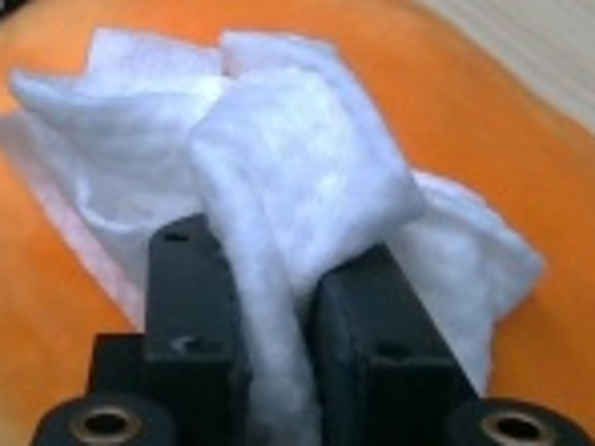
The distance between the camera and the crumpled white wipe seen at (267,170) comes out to 9.4 centimetres.
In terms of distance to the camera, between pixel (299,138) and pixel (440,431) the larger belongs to pixel (299,138).
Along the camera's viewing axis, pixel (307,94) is 9.9 centimetres out.
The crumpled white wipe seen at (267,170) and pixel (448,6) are 23.1 centimetres apart.
